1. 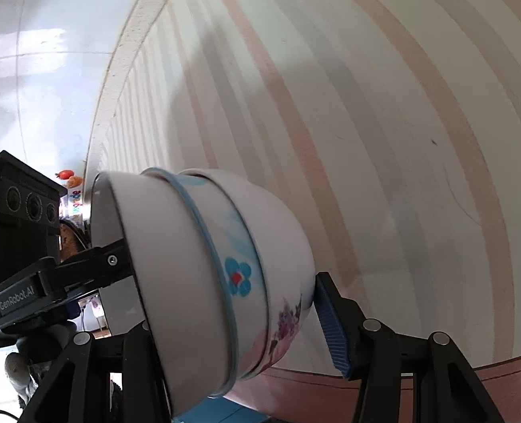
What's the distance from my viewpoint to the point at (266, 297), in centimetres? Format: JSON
{"estimate_cm": 7.7}
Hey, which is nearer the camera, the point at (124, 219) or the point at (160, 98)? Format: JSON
{"estimate": "point at (124, 219)"}
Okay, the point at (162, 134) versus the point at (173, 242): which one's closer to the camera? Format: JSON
{"estimate": "point at (173, 242)"}
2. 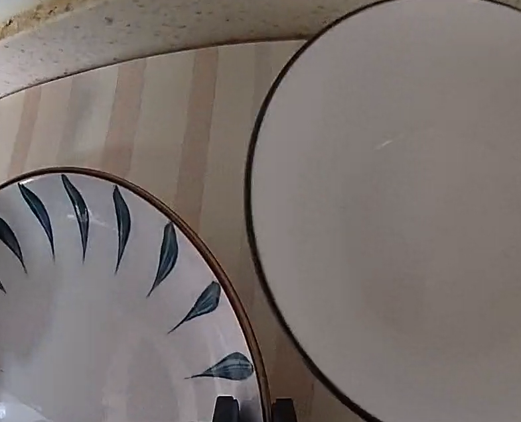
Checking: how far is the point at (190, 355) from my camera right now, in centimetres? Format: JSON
{"estimate_cm": 13.0}
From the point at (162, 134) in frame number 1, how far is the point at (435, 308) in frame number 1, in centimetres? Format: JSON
{"estimate_cm": 29.8}
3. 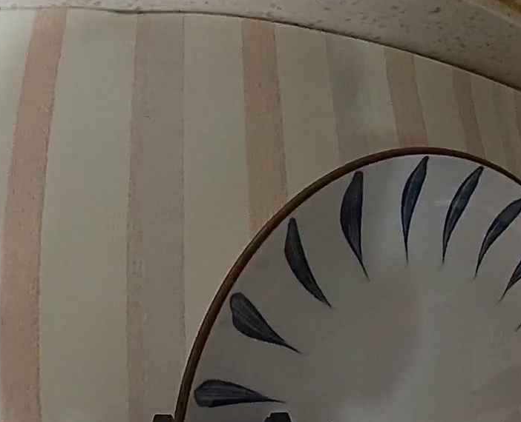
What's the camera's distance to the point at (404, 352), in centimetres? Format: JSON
{"estimate_cm": 15.7}
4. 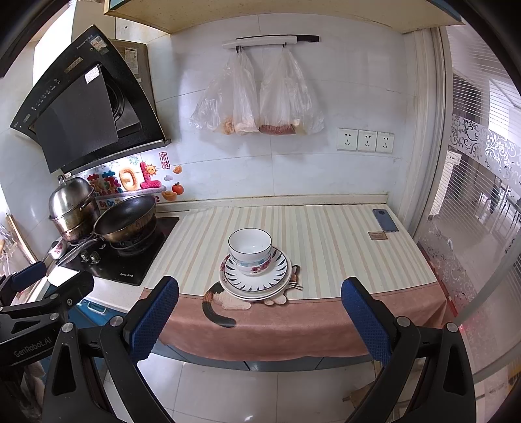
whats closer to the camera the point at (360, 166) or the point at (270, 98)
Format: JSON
{"estimate": "point at (270, 98)"}
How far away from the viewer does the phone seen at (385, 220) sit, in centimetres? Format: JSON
{"estimate_cm": 74.5}
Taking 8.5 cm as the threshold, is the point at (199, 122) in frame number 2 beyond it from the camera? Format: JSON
{"estimate": true}
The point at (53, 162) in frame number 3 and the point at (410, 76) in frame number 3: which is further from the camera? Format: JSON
{"estimate": "point at (410, 76) in frame number 3"}
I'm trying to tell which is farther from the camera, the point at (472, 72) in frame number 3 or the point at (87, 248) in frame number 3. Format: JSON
{"estimate": "point at (472, 72) in frame number 3"}
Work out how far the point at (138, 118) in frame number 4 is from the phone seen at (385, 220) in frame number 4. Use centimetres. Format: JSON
{"estimate_cm": 110.4}
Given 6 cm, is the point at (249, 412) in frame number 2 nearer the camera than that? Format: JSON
{"estimate": false}
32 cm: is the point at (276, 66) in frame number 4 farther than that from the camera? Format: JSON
{"estimate": true}
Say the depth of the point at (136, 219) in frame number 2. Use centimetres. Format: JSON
{"estimate_cm": 13.7}
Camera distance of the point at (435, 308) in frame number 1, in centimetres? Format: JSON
{"estimate_cm": 9.5}
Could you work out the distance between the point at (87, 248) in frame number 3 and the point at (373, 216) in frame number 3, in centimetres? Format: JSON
{"estimate_cm": 10.1}
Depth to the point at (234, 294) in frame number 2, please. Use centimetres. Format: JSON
{"estimate_cm": 11.9}
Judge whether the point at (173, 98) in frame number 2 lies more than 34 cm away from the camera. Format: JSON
{"estimate": false}
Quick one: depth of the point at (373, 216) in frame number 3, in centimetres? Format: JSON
{"estimate_cm": 14.4}
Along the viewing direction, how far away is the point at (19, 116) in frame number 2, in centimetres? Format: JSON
{"estimate_cm": 19.1}
